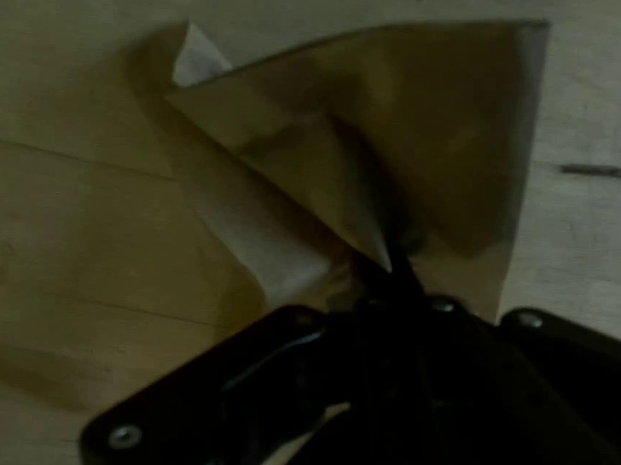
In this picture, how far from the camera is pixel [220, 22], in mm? 138 millimeters.
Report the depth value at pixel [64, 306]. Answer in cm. It's 16.8 centimeters away.
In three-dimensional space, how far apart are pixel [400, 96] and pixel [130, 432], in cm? ~10.6 centimeters
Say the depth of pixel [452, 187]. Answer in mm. Close to 155 millimeters.
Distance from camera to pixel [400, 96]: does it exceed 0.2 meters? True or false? False.
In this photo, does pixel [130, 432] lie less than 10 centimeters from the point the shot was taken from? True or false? True.
